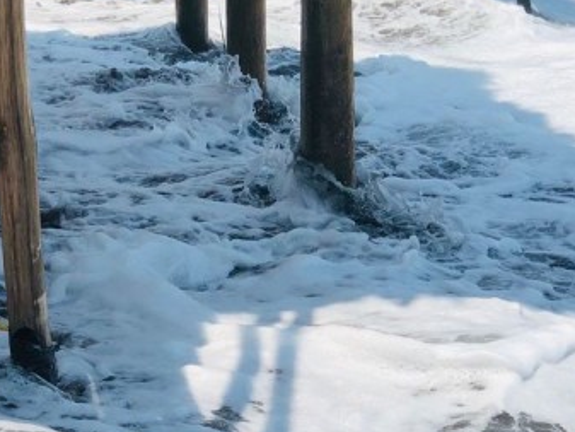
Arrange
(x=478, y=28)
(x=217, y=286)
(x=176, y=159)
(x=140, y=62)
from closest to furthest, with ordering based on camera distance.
(x=217, y=286)
(x=176, y=159)
(x=140, y=62)
(x=478, y=28)

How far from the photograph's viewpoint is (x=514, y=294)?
7.67m

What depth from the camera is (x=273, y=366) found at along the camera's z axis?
6.30 meters

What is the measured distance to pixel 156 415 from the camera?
5.59 m

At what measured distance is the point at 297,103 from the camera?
1137cm

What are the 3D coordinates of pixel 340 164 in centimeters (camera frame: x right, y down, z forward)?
(27, -27, 847)

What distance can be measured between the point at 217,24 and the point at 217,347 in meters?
7.25

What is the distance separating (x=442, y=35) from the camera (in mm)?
15199

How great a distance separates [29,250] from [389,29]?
10.4m

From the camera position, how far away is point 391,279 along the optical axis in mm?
7680

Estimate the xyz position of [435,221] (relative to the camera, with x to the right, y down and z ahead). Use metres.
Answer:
(0.79, 0.03, 8.70)

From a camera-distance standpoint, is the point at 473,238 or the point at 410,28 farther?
the point at 410,28

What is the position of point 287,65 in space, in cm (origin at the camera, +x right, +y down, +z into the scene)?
(0, -119, 1286)

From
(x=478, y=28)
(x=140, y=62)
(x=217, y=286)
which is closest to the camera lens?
(x=217, y=286)

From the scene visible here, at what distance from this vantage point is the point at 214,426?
18.3ft

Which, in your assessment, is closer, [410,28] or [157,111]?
[157,111]

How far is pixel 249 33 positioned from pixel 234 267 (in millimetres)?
3101

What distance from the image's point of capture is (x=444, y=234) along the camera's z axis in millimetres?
8532

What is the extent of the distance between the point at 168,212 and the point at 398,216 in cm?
122

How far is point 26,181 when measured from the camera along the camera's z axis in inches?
209

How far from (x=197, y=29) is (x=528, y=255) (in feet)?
13.2

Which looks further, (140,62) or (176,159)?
(140,62)

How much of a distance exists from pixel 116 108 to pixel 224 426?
5.15 metres
